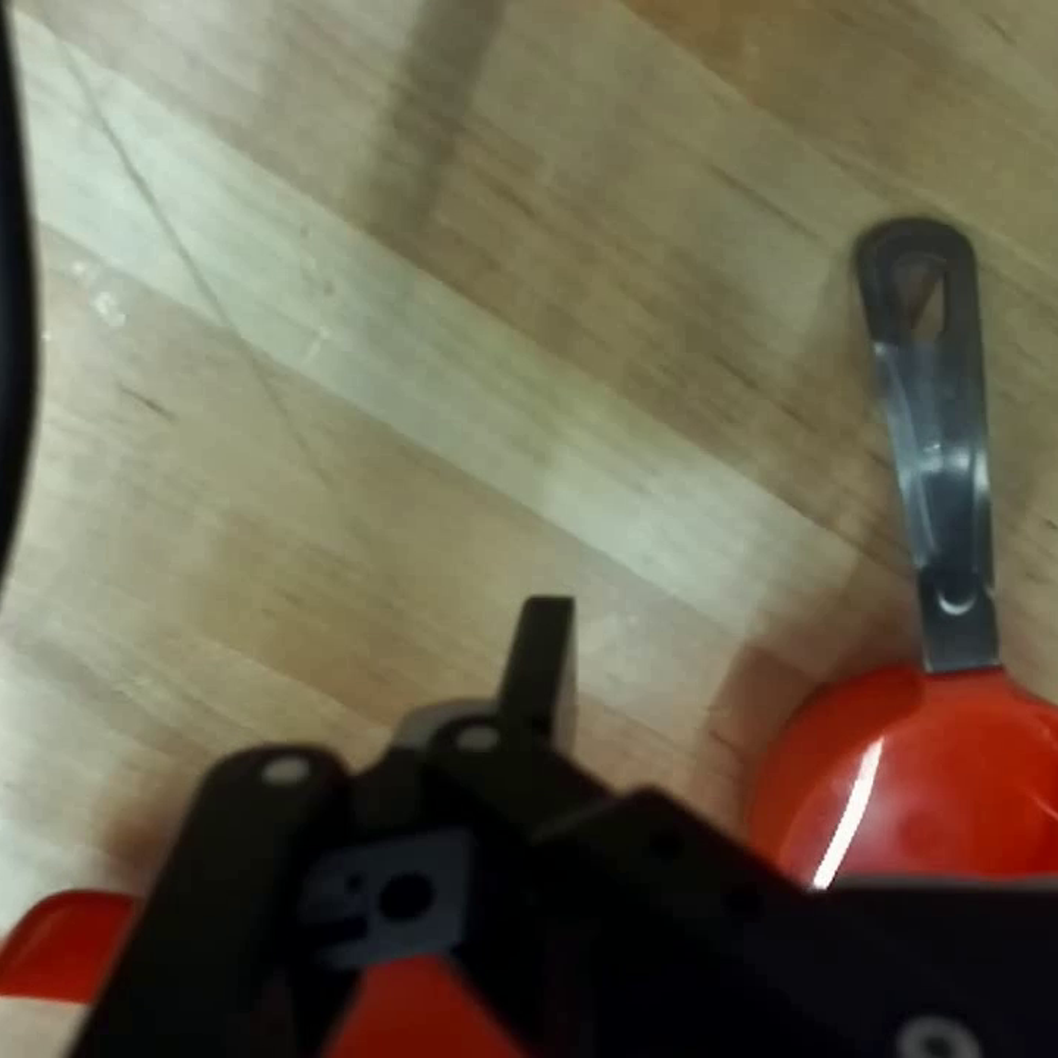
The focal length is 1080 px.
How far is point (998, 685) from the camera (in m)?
0.180
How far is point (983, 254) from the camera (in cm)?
18.8
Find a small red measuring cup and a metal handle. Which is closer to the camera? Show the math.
Small red measuring cup: at (930, 773), depth ≈ 21.2 cm
Metal handle: at (911, 254), depth ≈ 18.2 cm
Depths: 18.2 < 21.2
Closer to the camera: metal handle
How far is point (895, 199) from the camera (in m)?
0.183
